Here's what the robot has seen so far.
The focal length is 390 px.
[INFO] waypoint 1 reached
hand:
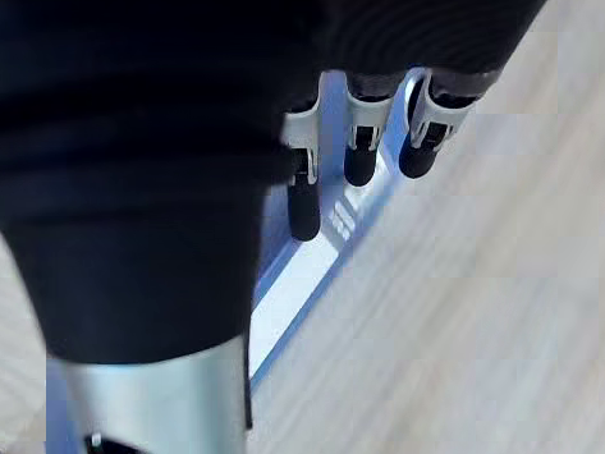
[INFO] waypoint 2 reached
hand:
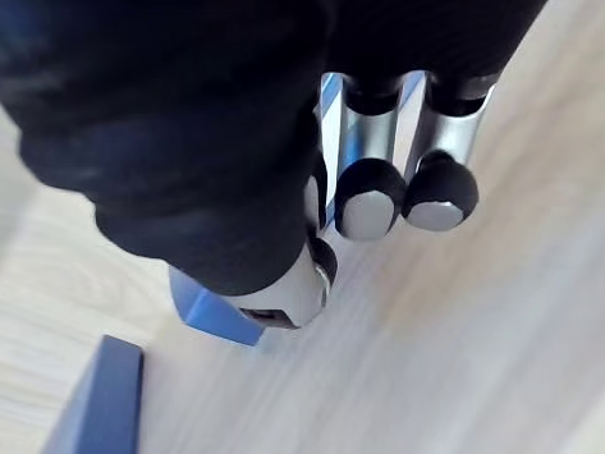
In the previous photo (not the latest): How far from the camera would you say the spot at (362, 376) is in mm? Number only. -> 166
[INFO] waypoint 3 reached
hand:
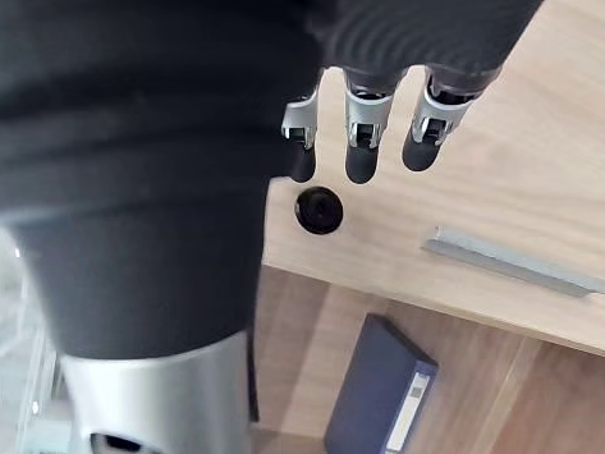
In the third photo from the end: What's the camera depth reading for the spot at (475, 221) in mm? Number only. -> 173
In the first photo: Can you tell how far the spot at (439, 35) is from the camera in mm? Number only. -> 72
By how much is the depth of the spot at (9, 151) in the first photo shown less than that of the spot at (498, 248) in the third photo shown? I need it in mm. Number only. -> 325
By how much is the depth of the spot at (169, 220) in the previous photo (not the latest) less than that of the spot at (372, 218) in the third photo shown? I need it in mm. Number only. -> 286
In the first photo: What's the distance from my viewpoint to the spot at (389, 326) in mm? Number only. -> 172
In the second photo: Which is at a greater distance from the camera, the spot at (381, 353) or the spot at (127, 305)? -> spot at (127, 305)
